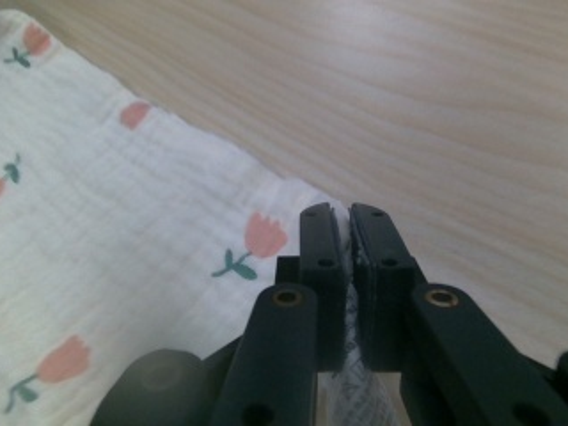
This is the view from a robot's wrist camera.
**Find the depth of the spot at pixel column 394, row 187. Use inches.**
5 inches

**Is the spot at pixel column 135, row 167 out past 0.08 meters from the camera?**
yep

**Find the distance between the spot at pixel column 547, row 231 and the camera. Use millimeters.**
118 millimeters

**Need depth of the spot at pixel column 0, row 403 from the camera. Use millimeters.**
130 millimeters

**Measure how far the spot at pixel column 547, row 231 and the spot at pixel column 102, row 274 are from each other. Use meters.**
0.15 meters

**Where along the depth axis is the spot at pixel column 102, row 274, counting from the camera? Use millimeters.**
146 millimeters

